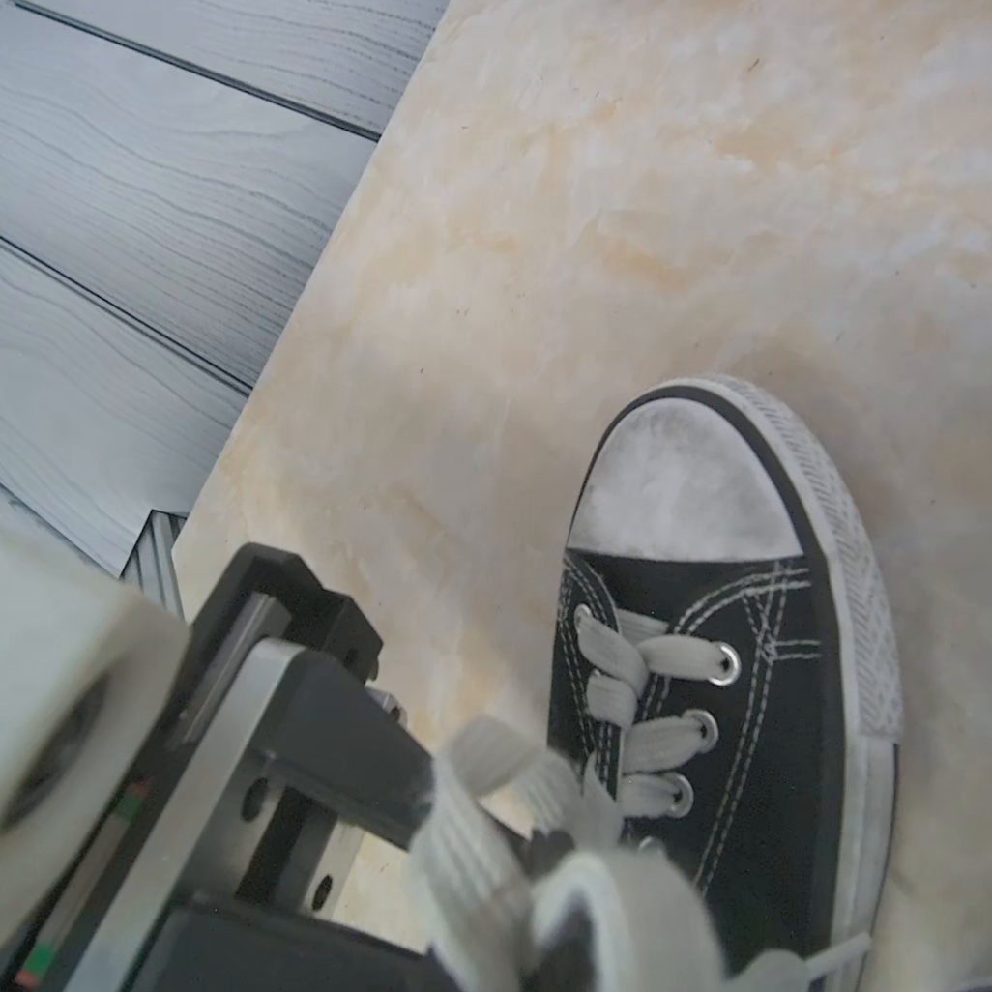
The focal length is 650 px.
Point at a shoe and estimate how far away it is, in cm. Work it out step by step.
Location: (723, 704)
Edges: (553, 656), (899, 687)
Apparent size = sqrt((899 - 553)**2 + (687 - 656)**2) = 347 px
Real size ~ 8.5 cm
Distance = focal length * real size / apparent size = 650 * 8.5 / 347 = 15.9 cm
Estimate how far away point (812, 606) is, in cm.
14.4
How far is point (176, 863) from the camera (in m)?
0.10
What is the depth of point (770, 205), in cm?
21.7
